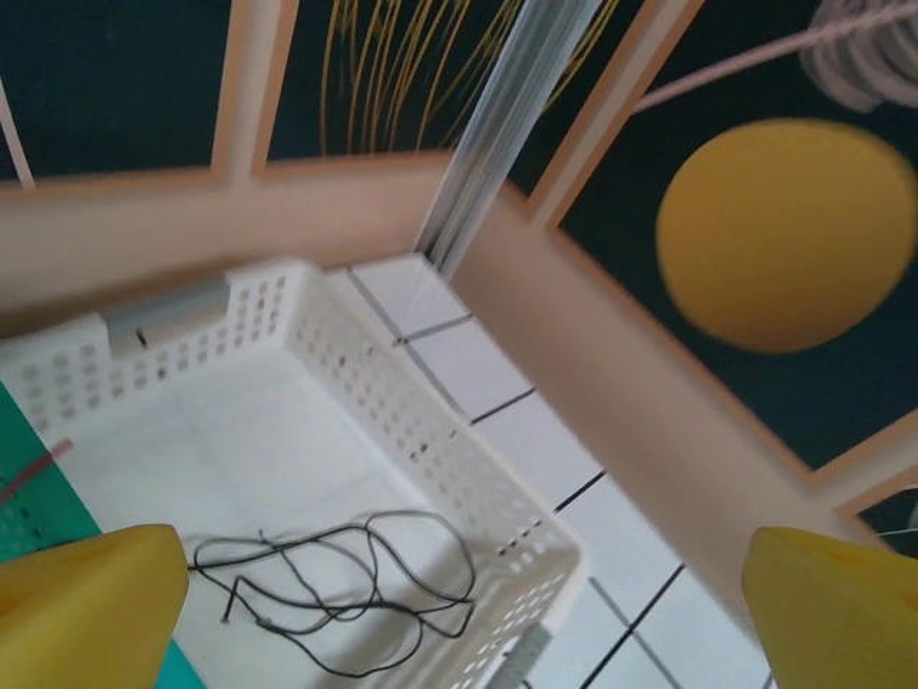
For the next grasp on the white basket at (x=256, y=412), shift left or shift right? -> left
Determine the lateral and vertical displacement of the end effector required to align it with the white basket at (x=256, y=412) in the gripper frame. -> 14.8 cm left / 15.1 cm down
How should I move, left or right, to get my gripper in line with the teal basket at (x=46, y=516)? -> left
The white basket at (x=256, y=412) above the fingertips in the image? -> yes
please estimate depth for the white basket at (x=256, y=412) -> about 40.9 cm
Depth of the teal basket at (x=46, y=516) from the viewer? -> about 22.9 cm
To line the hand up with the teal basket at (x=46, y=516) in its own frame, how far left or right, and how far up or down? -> 16.9 cm left / 9.1 cm down
